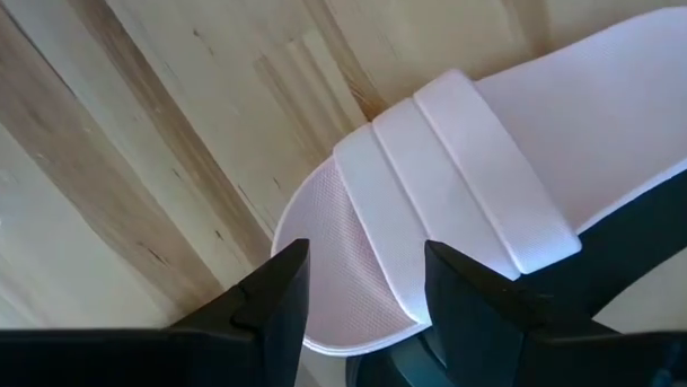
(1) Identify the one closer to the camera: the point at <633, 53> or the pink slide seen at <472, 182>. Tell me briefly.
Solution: The pink slide seen at <472, 182>.
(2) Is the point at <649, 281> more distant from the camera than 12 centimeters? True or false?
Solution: True.
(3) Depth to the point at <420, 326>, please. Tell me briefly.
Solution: Roughly 16.7 centimeters.
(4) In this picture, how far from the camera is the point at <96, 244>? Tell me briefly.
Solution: 22.1 centimeters, roughly.
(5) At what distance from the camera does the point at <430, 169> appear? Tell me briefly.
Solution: It's roughly 15.3 centimeters from the lens.
